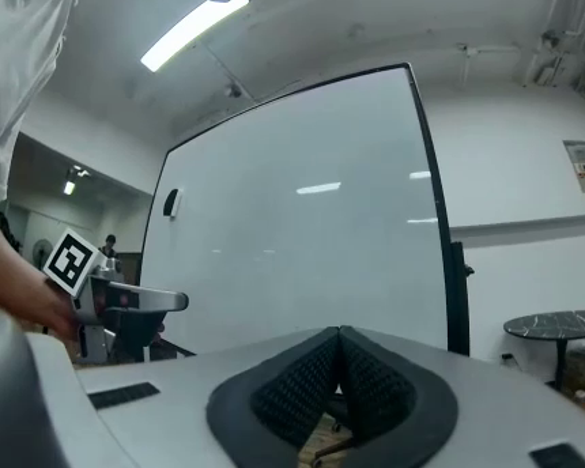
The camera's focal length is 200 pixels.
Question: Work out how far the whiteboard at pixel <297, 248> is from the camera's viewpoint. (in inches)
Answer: 20.6 in

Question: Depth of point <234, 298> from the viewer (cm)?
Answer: 60.4 cm

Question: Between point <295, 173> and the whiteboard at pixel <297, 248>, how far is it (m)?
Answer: 0.218 m

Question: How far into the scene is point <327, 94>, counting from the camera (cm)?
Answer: 60.0 cm

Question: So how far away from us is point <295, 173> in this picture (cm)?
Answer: 57.9 cm

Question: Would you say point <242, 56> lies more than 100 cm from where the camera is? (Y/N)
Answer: Y

